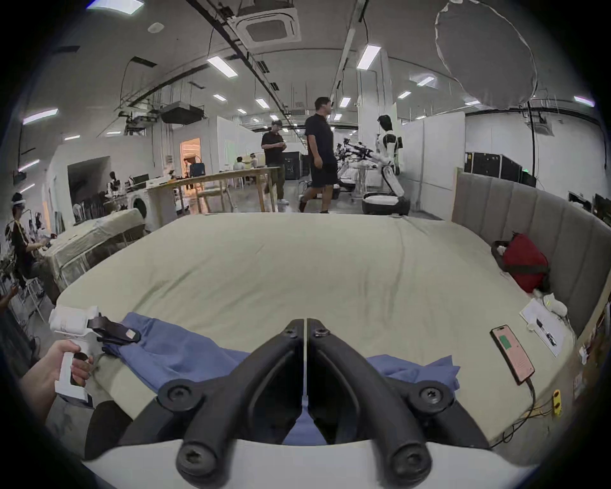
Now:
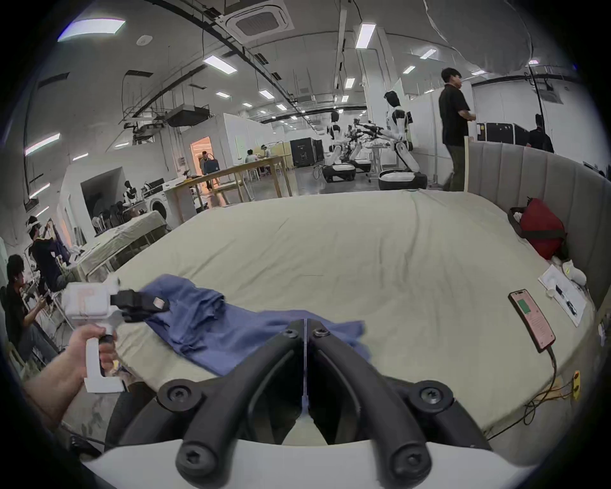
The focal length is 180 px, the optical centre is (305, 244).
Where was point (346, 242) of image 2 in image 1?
[330, 270]
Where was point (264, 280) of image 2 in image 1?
[243, 307]
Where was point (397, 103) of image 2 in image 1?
[389, 127]
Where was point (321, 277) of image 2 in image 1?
[304, 308]
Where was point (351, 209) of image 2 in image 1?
[335, 233]
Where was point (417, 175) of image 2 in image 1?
[400, 199]
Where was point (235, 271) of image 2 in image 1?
[212, 292]
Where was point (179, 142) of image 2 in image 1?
[169, 139]
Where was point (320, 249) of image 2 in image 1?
[303, 276]
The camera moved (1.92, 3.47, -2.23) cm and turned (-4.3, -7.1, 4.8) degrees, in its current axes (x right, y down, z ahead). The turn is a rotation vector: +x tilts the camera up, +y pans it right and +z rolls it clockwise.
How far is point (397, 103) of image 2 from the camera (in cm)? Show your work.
In image 1: (389, 127)
Lens distortion: too large to triangulate
Depth by eye ≈ 174.8 cm
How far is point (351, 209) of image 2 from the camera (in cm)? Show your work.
In image 1: (335, 233)
Lens distortion: small
Without the rotation = (335, 233) rotated by (4.3, 7.1, -4.8) degrees = (357, 215)
Disparity in x = 357 − 351 = 6 px, too small to triangulate
Depth by eye ≈ 77.9 cm
